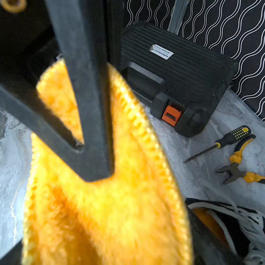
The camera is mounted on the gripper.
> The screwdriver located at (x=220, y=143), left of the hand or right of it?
right
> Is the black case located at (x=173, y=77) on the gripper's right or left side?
right
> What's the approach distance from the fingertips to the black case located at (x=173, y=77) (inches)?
13.3 in
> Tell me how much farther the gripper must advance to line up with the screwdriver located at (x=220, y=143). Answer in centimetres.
25.0 cm
